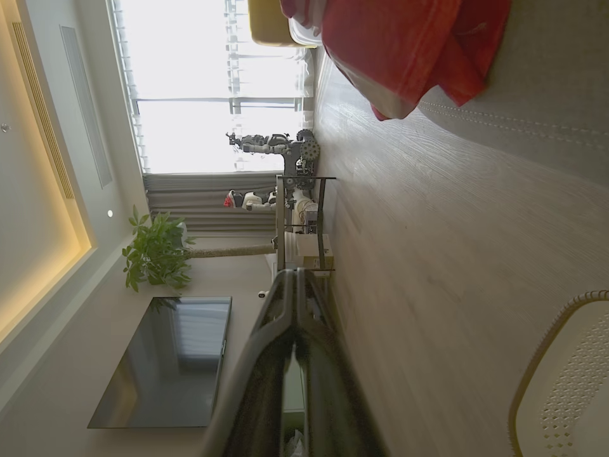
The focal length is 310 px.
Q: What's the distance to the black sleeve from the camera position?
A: Black sleeve not found
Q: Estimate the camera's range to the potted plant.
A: Approximately 361 cm
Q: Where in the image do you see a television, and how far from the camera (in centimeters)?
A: column 166, row 361, 243 cm
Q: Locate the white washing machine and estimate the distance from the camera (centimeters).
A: Can't see any white washing machine
